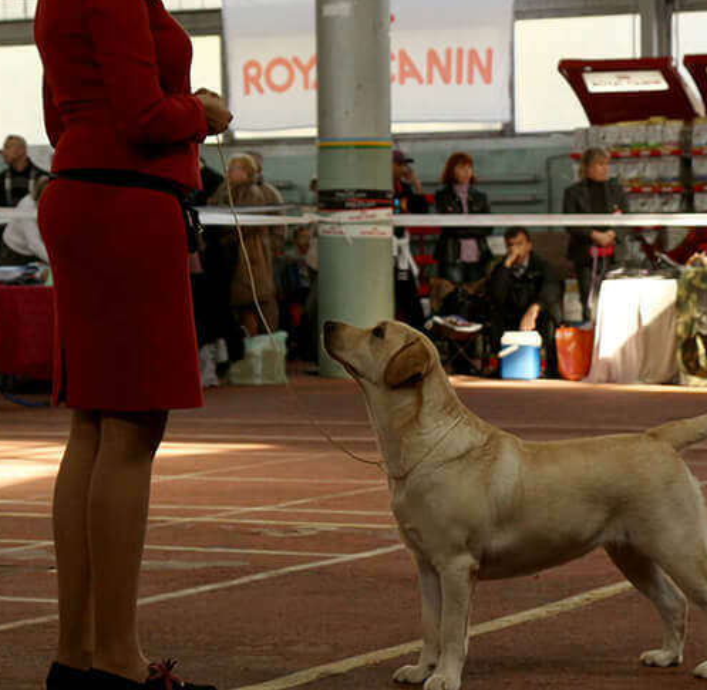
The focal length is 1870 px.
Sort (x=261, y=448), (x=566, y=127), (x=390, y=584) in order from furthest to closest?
1. (x=566, y=127)
2. (x=261, y=448)
3. (x=390, y=584)

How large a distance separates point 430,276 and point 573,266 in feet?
7.93

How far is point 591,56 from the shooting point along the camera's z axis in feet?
73.3

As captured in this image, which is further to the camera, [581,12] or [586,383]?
[581,12]

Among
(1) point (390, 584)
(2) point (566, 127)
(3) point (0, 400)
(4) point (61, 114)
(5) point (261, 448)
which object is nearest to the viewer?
(4) point (61, 114)

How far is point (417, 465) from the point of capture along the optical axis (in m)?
3.83

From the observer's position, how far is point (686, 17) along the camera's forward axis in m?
22.1

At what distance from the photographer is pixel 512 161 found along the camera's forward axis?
2179 centimetres

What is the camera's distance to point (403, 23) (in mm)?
20243

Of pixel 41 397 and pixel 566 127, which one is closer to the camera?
pixel 41 397

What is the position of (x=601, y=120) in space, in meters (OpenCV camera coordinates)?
(2.50, -2.27, 18.85)

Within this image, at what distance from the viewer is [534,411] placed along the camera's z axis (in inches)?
462

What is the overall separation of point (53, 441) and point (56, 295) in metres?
6.44

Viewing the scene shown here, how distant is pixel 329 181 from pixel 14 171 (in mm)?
2748

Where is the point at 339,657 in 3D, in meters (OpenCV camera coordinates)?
(-0.03, 0.68, 4.09)

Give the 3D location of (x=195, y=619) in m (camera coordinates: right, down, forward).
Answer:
(-0.39, 0.67, 4.61)

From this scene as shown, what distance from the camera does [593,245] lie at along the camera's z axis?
1567cm

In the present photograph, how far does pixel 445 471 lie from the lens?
3814mm

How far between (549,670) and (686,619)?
1.24ft

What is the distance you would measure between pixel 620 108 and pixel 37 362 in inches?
333

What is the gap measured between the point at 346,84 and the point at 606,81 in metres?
4.46

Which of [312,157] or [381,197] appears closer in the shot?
[381,197]

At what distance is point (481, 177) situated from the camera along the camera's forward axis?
21.9 meters
